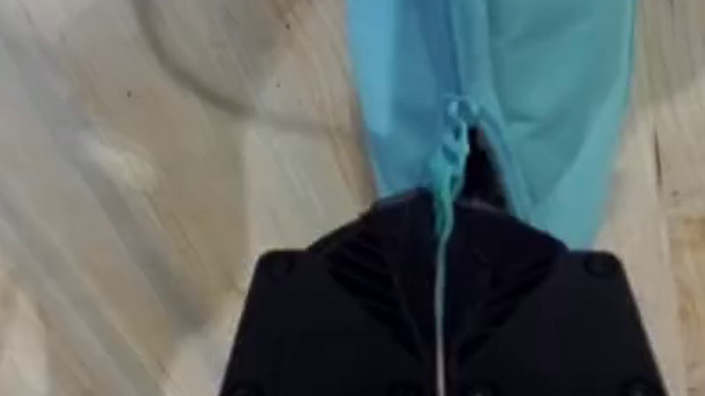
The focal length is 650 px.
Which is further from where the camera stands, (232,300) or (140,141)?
(232,300)

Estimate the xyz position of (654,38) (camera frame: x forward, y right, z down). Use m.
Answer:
(0.240, 0.117, -0.062)

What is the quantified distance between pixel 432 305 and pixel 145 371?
26.3 cm

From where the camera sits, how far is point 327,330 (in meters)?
0.14

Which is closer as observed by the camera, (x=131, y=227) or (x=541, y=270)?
(x=541, y=270)

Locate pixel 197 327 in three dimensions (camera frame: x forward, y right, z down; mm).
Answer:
(355, -79, 67)

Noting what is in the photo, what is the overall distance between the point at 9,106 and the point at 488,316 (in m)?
0.24

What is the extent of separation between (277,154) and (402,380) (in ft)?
0.58

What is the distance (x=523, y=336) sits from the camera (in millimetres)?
136

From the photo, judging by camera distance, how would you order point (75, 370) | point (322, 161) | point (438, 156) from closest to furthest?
point (438, 156) < point (322, 161) < point (75, 370)

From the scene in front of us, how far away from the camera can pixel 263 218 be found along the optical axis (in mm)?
311

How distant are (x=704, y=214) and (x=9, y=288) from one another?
0.34 metres

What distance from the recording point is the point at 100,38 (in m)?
0.27

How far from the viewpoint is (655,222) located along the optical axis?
286 mm

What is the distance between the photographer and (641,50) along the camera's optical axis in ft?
0.80

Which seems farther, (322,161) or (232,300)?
(232,300)

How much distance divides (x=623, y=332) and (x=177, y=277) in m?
0.25

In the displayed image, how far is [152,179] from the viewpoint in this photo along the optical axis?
30.6 centimetres

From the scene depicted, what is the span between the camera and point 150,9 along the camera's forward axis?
0.26 meters

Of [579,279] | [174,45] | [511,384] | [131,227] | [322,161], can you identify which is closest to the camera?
[511,384]

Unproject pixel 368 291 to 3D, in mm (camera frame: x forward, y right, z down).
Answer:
(161, 4, 23)

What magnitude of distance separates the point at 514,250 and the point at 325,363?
63 mm

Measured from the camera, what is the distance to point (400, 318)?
15.0 centimetres
